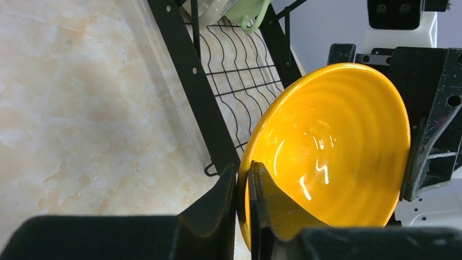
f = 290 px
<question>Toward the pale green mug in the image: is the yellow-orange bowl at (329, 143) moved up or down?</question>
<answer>up</answer>
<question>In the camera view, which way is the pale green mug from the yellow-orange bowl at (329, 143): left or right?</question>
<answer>left</answer>
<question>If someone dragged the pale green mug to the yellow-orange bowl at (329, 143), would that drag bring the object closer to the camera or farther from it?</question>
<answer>closer</answer>
